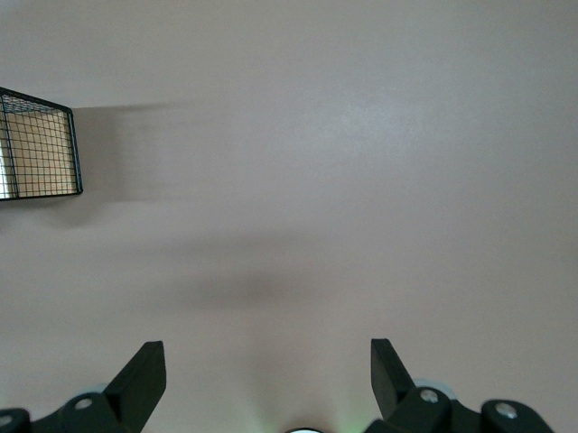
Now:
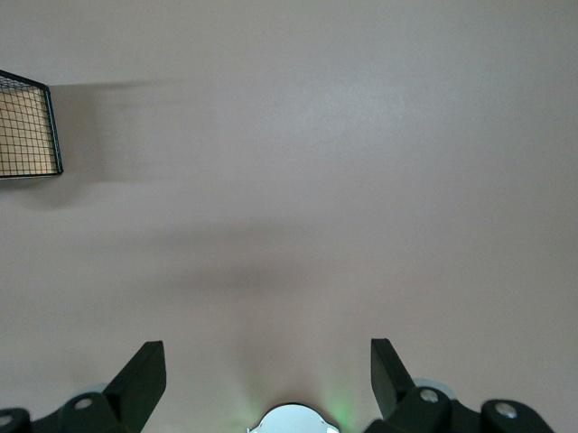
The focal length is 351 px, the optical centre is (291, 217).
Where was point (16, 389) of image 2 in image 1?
[31, 406]
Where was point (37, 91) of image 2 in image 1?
[61, 114]
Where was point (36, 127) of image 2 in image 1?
[58, 149]
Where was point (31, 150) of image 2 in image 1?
[53, 171]
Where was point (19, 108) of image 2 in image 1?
[43, 131]
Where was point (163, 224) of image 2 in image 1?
[179, 243]
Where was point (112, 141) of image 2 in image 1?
[131, 161]
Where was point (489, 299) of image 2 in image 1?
[510, 324]
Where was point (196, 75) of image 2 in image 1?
[214, 97]
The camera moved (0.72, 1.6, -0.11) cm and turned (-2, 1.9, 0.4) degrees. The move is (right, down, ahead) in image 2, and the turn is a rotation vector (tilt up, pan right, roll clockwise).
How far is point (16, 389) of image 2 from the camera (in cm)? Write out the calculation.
Match in image 1: (31, 406)
Lens distortion: small
Corrected for the turn = (31, 406) rotated by (2, -1.9, -0.4) degrees = (19, 397)
Disparity in y = 397 - 389 = 8 px, too small to triangulate
Depth: about 72.3 cm
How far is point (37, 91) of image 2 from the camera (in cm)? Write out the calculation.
Match in image 1: (61, 114)
Lens distortion: small
Corrected for the turn = (61, 114) rotated by (2, -1.9, -0.4) degrees = (41, 100)
Disparity in y = 100 - 91 = 9 px, too small to triangulate
Depth: about 59.7 cm
